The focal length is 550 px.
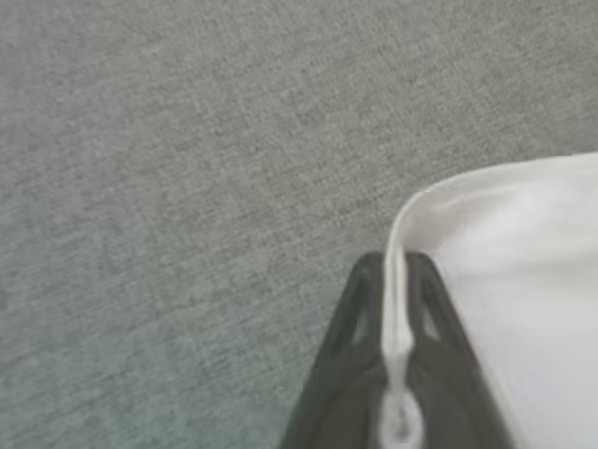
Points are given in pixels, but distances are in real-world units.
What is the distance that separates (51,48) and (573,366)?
0.425 feet

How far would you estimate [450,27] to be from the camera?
122mm

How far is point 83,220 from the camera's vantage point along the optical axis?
11.6 cm

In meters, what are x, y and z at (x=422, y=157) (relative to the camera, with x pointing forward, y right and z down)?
(0.111, 0.025, -0.014)

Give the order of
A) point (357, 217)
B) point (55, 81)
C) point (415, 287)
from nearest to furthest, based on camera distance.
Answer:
point (415, 287)
point (357, 217)
point (55, 81)

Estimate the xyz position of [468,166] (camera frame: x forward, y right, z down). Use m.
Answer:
(0.109, 0.035, -0.012)

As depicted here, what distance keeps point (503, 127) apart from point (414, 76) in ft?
0.074

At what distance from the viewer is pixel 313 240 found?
0.354 ft

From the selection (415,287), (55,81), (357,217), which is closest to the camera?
(415,287)

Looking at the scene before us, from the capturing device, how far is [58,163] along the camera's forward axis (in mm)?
121

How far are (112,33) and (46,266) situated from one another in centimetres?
5.6

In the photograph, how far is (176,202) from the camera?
0.114 m

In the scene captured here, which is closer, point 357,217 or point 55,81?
point 357,217

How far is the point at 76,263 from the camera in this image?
11.3cm

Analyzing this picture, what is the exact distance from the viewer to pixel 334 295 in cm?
10.4

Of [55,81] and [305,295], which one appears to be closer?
[305,295]

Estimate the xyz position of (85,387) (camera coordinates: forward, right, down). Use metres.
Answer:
(0.104, -0.037, 0.029)

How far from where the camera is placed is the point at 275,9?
131 millimetres

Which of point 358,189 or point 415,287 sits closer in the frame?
point 415,287

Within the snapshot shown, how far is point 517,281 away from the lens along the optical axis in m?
0.097

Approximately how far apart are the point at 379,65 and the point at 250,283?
0.182 feet

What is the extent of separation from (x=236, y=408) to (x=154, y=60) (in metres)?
0.078
